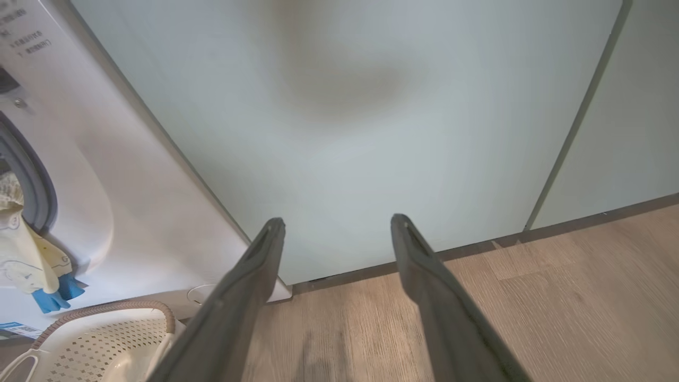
**Question:** Compute the depth of the big white front-loading washing machine at [106, 185] in camera coordinates. Use inches.
**Answer:** Somewhere near 10.2 inches.

**Question:** Compute the depth of the pale green cabinet panel at [345, 132] in camera coordinates. Use inches.
**Answer:** Somewhere near 10.0 inches.

**Question:** Compute the depth of the surface at [459, 38] in camera coordinates. Use inches.
**Answer:** Somewhere near 8.2 inches.

**Question:** Compute the depth of the surface at [335, 13] in camera coordinates. Use inches.
**Answer:** Somewhere near 7.2 inches.

**Question:** Compute the depth of the surface at [100, 356] in camera coordinates. Use inches.
**Answer:** Somewhere near 18.8 inches.

**Question:** Compute the depth of the surface at [355, 67] in camera coordinates. Use inches.
**Answer:** Somewhere near 8.4 inches.

